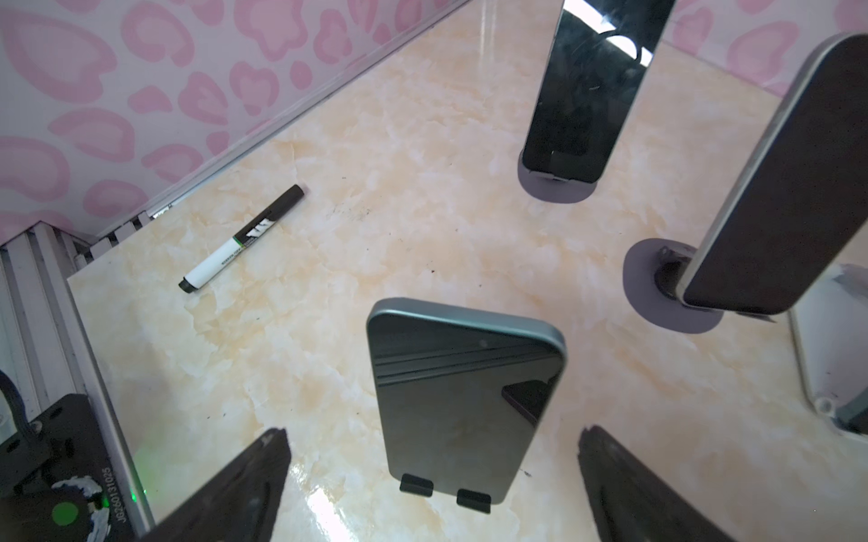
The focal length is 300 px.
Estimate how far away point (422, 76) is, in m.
0.400
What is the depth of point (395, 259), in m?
0.301
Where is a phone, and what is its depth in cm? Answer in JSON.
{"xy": [607, 36], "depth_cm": 21.9}
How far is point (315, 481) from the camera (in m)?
0.234
